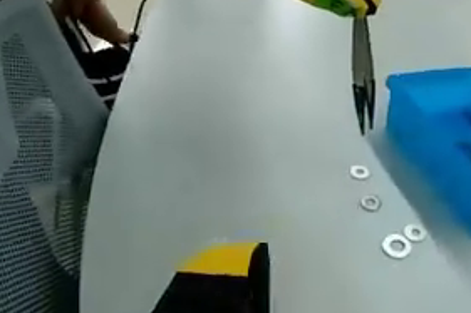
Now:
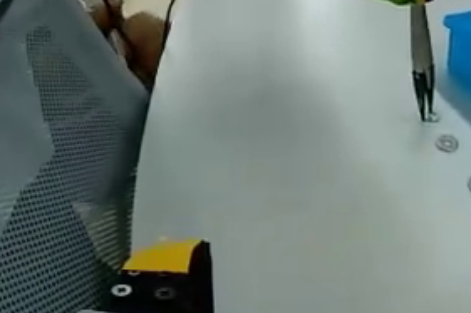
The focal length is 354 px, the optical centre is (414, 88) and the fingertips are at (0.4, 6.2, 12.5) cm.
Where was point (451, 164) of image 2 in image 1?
[371, 223]
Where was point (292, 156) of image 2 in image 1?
[232, 192]
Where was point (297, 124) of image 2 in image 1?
[241, 156]
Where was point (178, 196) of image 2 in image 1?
[127, 216]
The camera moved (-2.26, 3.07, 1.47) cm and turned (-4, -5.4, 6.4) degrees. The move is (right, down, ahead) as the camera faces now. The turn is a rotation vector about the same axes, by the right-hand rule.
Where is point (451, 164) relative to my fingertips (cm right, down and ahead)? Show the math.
Match in image 1: (371, 223)
Lens distortion: too large to triangulate
Depth: about 23.3 cm
Right of the camera = (x - centre x) * depth / focal length = (451 - 414) * 23.3 / 354 = 2.4 cm
Down from the camera = (y - centre y) * depth / focal length = (164 - 88) * 23.3 / 354 = 5.0 cm
Offset = (right, down, depth) - fingertips = (2.4, 5.0, 23.3) - (0.4, 6.2, 12.5) = (2.0, -1.2, 10.8) cm
If I closed now, would that point be between the fingertips? no
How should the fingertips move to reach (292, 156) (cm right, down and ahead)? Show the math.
Match in image 1: (232, 192)
Lens distortion: too large to triangulate
Depth: about 23.0 cm
Right of the camera: about -8.3 cm
Down from the camera: about 4.6 cm
Offset = (right, down, depth) - fingertips = (-8.3, 4.6, 23.0) - (0.4, 6.2, 12.5) = (-8.7, -1.6, 10.5) cm
If I closed now, would that point be between the fingertips? no
